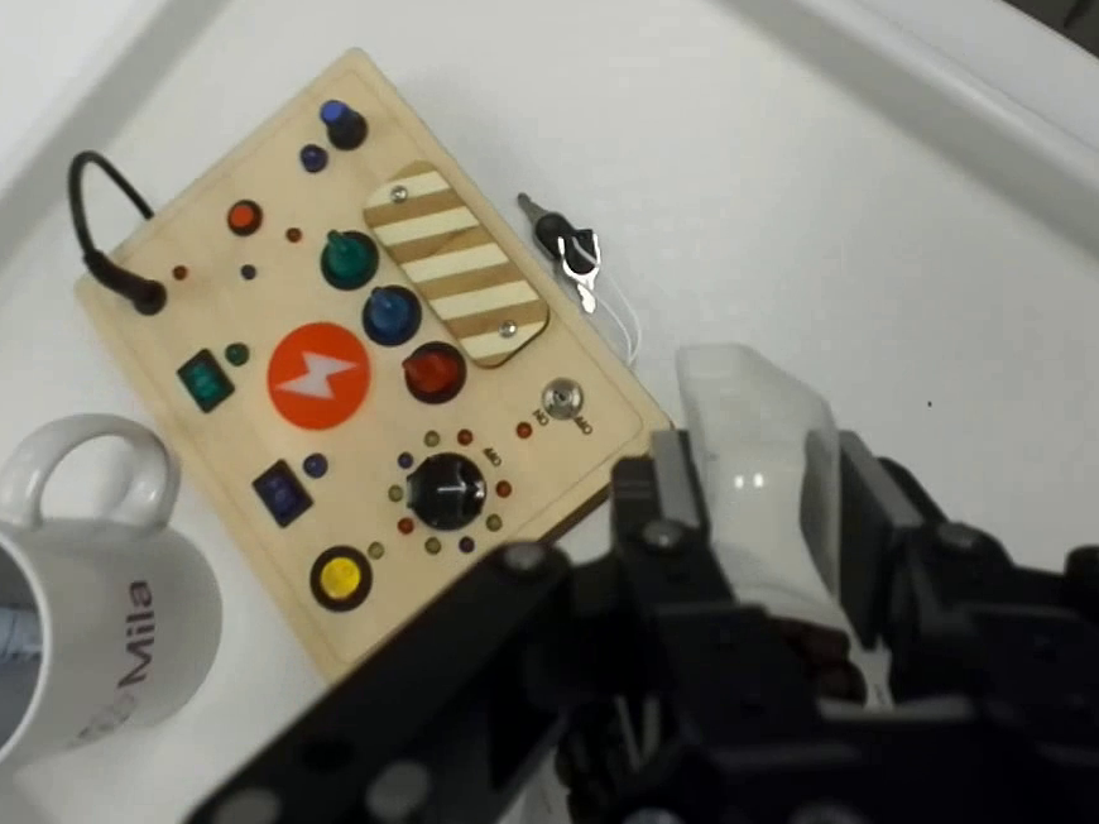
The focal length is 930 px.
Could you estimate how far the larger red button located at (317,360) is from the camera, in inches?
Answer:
Roughly 13.4 inches.
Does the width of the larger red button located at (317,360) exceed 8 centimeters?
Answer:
no
